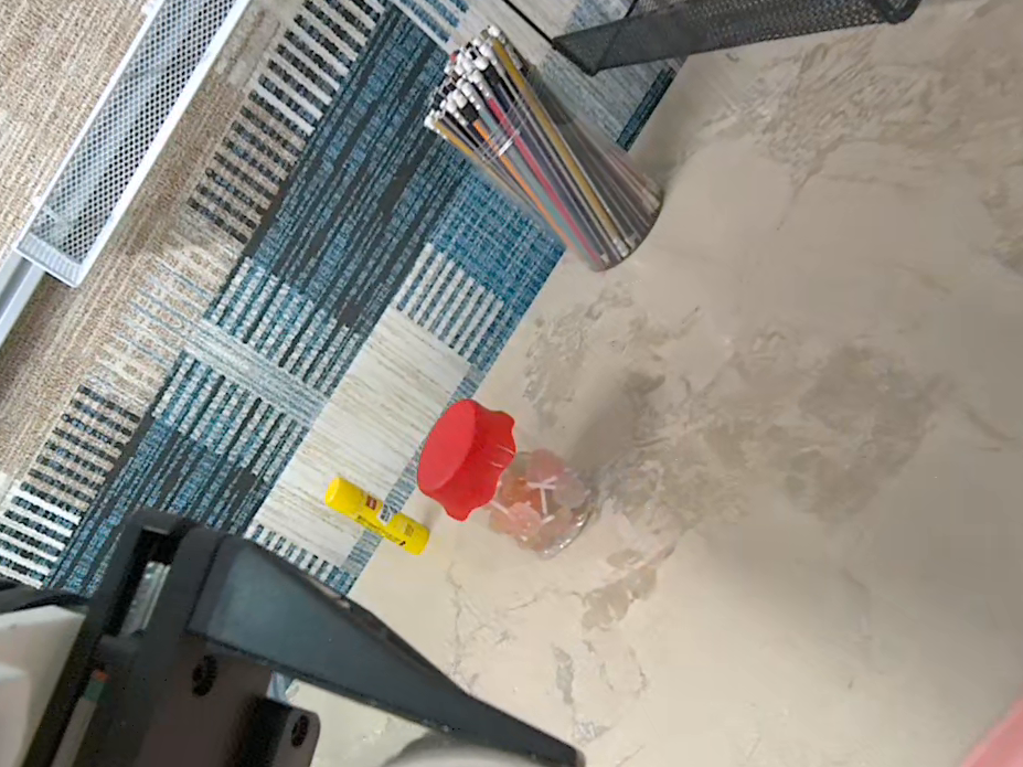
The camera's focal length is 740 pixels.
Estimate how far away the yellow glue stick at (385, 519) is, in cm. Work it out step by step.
Physical size ≈ 9.8 cm
Opposite edges: (329, 488), (426, 542)
Apparent size = √((426 − 329)² + (542 − 488)²) = 111 px
Distance from the camera = focal length × physical size ÷ apparent size = 740 × 9.8 ÷ 111 = 65.3 cm
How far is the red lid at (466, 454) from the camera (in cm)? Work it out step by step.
Physical size ≈ 6.1 cm
Opposite edges: (441, 503), (489, 410)
Apparent size = √((489 − 441)² + (503 − 410)²) = 105 px
Distance from the camera = focal length × physical size ÷ apparent size = 740 × 6.1 ÷ 105 = 43.0 cm
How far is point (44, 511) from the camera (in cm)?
72.2
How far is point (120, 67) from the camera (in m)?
0.607
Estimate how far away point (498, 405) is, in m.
0.676
